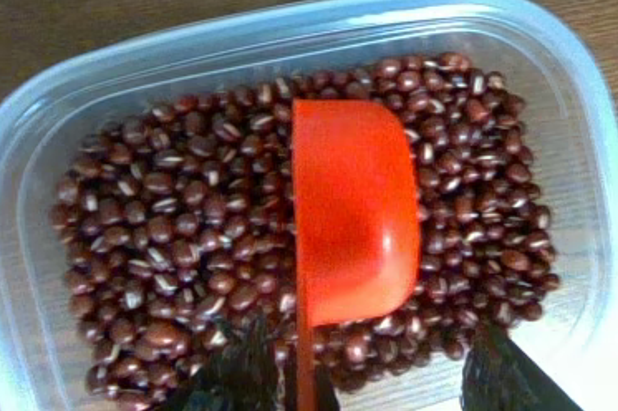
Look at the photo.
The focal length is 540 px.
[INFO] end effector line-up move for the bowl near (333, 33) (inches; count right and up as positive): (-0.5, 1.6)
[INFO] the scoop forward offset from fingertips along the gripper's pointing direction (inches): 2.2
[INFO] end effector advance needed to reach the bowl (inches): 2.5
